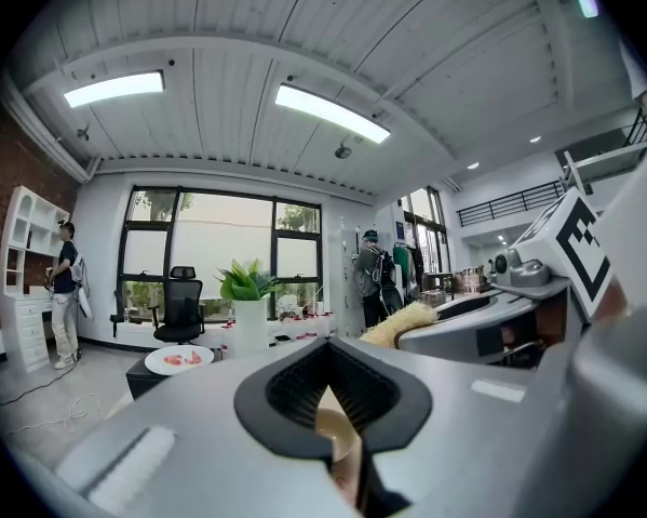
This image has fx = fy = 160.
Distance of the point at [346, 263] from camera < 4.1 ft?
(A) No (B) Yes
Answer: A
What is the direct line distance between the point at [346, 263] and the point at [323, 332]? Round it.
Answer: 4 ft
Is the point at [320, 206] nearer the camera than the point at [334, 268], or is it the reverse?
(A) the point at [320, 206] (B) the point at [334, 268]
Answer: B
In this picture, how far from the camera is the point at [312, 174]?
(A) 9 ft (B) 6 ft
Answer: A
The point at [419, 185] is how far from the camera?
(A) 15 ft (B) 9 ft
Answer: B
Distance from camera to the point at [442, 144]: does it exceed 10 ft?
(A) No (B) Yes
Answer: A
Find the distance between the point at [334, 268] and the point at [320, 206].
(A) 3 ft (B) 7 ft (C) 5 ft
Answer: C
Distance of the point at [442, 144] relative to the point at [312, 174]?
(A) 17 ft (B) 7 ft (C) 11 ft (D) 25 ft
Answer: B
